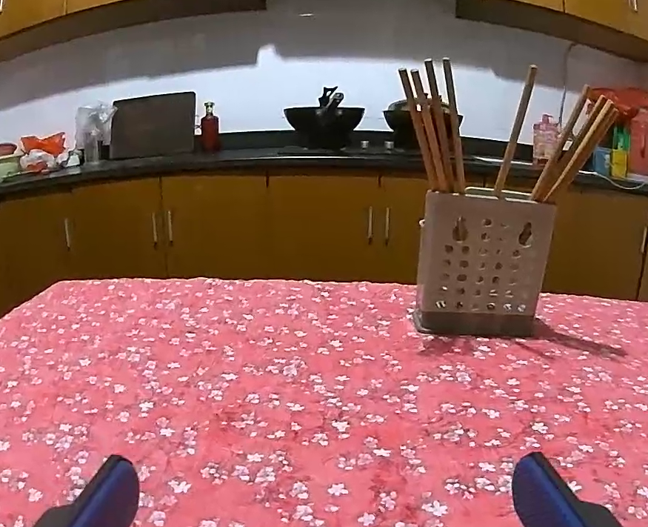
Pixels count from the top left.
Q: Is pixel column 573, row 486 more remote from the camera than pixel column 508, row 10?
A: No
B: Yes
A: A
Q: What depth would a depth sensor at the camera report for pixel column 519, row 411?
A: 1.0 ft
B: 0.6 ft
A: A
Q: Along the viewing direction, how far away is pixel column 560, row 279?
A: 5.3 ft
B: 14.1 ft
C: 8.7 ft
A: A
Q: If you measured from the camera, how much farther would pixel column 209, row 125 be than pixel column 381, row 148?
A: 0.6 ft
B: 1.0 ft
A: B
Q: Does pixel column 558, row 170 lie beyond 3 ft of the camera?
A: No
B: Yes
A: A
Q: Measure how far pixel column 209, row 125 and pixel column 560, row 279 are from each other.
A: 5.3 ft
B: 11.4 ft
C: 2.5 ft
A: A
